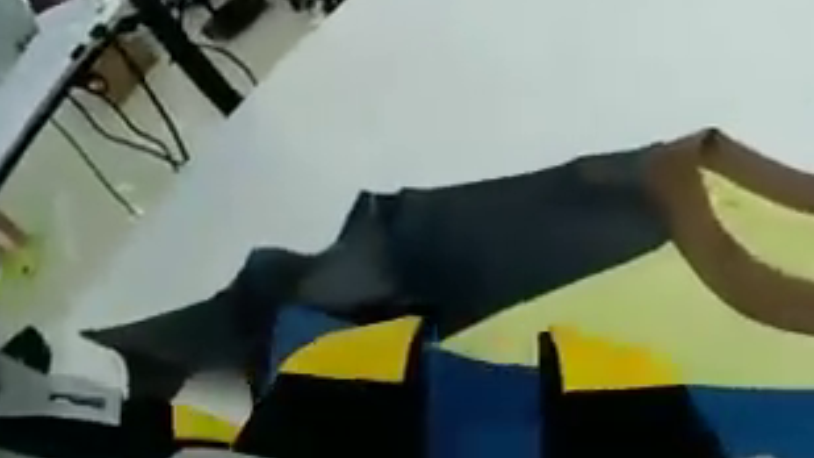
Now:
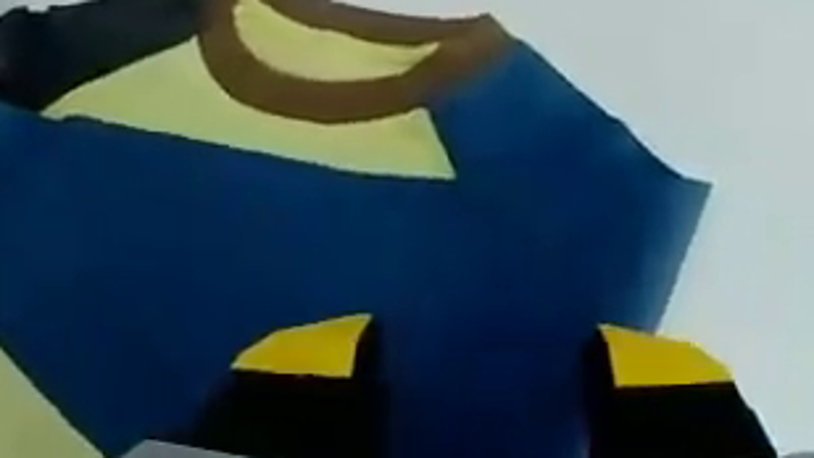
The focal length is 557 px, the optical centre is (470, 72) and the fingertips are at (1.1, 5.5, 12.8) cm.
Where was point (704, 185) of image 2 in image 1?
out of view
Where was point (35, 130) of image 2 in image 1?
[468, 378]
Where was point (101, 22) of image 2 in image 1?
[520, 225]
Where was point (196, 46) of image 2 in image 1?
[676, 255]
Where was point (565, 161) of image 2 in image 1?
out of view
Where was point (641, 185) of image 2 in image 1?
out of view
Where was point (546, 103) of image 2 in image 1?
out of view
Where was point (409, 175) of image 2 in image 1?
out of view
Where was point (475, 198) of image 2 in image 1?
out of view
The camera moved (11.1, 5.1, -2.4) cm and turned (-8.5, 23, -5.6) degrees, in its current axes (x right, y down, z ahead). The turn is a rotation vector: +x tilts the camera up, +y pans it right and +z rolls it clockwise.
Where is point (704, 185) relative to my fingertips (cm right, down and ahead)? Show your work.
Match in image 1: out of view, so can't triangulate
Depth by eye ≈ 16.6 cm
Right of the camera ≈ 7.6 cm
Down from the camera ≈ 3.7 cm
Offset = (right, down, depth) − fingertips = (7.6, 3.7, 16.6) − (1.1, 5.5, 12.8) = (6.5, -1.8, 3.8) cm
Is that point where the fingertips would close? no
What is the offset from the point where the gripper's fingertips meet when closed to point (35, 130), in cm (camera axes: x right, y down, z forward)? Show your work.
Match in image 1: (468, 378)
Lens distortion: too large to triangulate
Depth by eye ≈ 19.6 cm
Right of the camera ≈ -19.8 cm
Down from the camera ≈ 2.7 cm
Offset = (right, down, depth) − fingertips = (-19.8, 2.7, 19.6) − (1.1, 5.5, 12.8) = (-20.9, -2.8, 6.8) cm
Is that point where the fingertips would close? no
